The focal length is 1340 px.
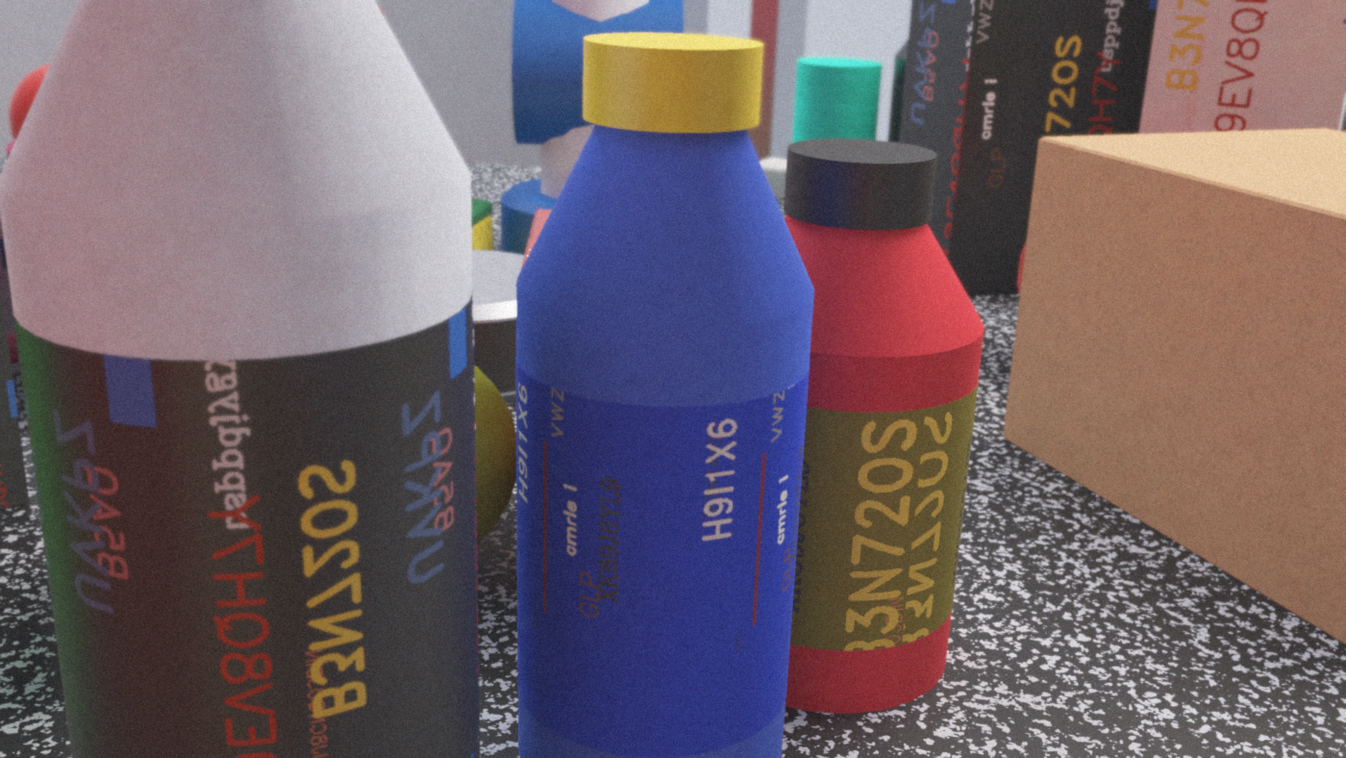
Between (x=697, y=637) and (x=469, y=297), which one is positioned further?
(x=697, y=637)

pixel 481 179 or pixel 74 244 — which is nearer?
pixel 74 244

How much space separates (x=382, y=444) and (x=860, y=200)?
4.66 inches

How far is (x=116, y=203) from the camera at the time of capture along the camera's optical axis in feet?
0.519

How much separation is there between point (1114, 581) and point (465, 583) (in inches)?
7.96

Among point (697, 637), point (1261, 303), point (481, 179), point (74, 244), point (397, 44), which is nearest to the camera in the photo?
point (74, 244)

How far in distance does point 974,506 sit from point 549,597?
0.182 metres

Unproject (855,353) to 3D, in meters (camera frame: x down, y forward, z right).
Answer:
(-0.005, 0.255, 0.035)

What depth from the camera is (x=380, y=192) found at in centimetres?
16.8

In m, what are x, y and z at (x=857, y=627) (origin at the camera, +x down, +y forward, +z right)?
(0.051, 0.273, 0.038)

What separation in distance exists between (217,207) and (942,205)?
18.48 inches

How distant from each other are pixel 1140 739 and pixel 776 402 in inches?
4.60

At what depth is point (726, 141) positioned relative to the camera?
21.9cm

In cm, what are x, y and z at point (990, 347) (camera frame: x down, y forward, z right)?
(-1.2, 52.9, 12.6)

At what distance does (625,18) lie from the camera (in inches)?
22.65

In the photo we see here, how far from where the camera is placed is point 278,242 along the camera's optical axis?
161 millimetres

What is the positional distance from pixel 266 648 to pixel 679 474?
7.3 centimetres

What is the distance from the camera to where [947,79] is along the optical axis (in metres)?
0.579

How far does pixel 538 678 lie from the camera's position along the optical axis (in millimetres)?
244

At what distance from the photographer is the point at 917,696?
287mm

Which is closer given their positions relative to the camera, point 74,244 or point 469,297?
point 74,244

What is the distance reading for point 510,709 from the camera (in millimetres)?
277

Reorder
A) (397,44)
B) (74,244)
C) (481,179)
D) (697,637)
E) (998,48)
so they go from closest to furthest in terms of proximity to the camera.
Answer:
(74,244) → (397,44) → (697,637) → (998,48) → (481,179)
